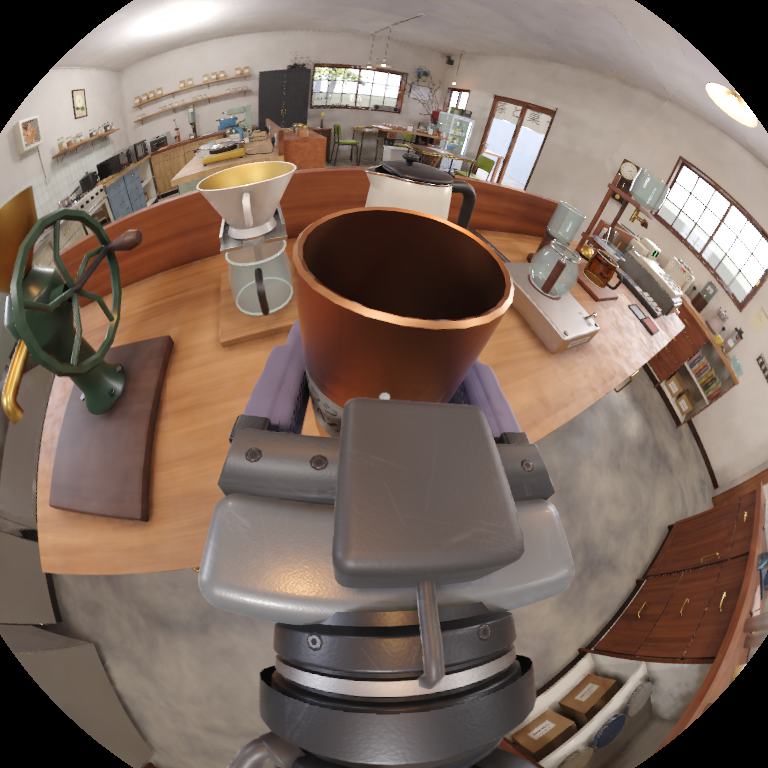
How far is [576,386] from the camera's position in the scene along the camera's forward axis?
0.430 meters

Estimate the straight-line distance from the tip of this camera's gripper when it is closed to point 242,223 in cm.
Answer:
26.9

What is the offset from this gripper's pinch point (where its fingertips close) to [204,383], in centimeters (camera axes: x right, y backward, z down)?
(-24.9, -17.4, 2.2)

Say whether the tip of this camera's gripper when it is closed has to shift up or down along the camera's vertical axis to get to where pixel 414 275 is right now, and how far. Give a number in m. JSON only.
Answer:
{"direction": "up", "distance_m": 0.031}

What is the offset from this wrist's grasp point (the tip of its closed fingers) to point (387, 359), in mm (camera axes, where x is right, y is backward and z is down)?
(2, 83, 16)

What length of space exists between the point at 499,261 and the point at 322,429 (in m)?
0.118

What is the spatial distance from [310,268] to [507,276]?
0.231 feet

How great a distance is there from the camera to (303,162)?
49.59 inches

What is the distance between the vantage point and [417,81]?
2864 mm

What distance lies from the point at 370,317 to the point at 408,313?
91mm

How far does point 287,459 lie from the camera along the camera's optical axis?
6.7cm

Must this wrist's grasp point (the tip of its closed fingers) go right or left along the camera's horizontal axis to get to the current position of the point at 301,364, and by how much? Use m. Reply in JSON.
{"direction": "left", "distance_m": 0.033}

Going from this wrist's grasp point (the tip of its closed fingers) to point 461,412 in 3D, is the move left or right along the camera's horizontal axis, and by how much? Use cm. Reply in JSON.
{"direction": "right", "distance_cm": 1.8}

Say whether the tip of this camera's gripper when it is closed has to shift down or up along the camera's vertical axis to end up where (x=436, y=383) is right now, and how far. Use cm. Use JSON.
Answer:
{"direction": "down", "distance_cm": 2.2}

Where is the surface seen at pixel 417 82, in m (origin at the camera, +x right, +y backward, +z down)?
(0.621, -2.884, -5.592)

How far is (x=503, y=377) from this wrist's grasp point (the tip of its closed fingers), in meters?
0.318

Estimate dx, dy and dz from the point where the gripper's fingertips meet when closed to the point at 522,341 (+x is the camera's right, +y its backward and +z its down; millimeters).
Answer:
(259, -310, -57)

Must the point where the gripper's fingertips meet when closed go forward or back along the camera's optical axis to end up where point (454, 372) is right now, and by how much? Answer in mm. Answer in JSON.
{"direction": "back", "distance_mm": 71}

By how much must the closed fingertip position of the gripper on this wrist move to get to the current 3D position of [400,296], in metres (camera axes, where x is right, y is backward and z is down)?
(0.010, 0.016, -0.024)

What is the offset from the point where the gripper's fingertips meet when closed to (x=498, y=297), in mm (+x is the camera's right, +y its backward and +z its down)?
(41, 71, -7)
